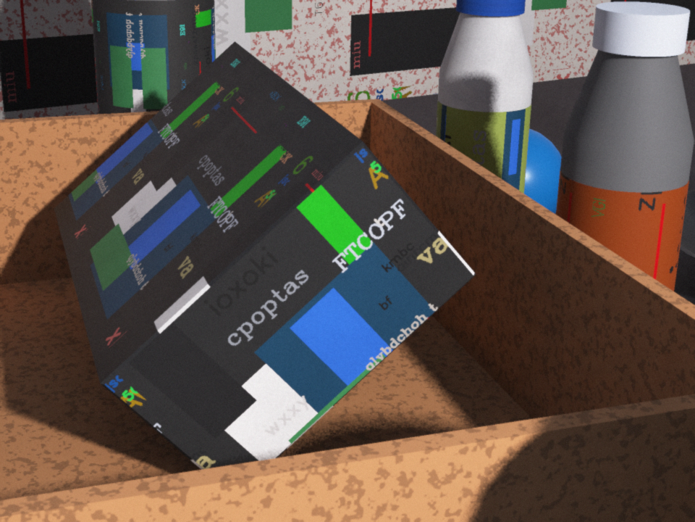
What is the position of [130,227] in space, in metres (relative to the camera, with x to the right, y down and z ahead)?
(-0.074, -0.011, 0.380)

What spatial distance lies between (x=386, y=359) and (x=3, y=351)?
147 millimetres

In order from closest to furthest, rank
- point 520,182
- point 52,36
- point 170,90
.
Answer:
point 520,182, point 170,90, point 52,36

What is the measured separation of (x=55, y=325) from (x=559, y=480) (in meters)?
0.27

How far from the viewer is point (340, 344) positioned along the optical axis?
33.0 centimetres

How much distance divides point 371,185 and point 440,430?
0.10 meters

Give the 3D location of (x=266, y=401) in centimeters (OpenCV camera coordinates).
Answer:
(-2.4, 4.1, 32.8)

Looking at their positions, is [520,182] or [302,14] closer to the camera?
[520,182]

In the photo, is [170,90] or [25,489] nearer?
[25,489]

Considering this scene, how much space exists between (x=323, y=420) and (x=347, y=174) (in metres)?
0.11

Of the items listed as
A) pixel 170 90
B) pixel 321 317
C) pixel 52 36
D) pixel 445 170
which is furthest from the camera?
pixel 52 36

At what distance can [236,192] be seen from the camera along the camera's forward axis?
1.122 ft

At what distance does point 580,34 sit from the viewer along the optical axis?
3.157ft

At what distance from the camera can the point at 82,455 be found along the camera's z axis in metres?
0.36

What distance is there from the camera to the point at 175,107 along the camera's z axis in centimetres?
43.9

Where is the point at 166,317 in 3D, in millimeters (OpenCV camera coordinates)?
(-51, 16, 312)

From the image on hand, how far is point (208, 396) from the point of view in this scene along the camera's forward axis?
32.2 centimetres

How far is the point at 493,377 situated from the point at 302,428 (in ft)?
0.34

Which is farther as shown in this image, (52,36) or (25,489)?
(52,36)

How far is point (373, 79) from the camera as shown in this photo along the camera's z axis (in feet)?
2.85

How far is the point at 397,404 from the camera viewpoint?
39.4 cm

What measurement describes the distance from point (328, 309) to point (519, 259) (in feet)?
0.29

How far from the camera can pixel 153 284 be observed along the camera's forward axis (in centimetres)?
33.4
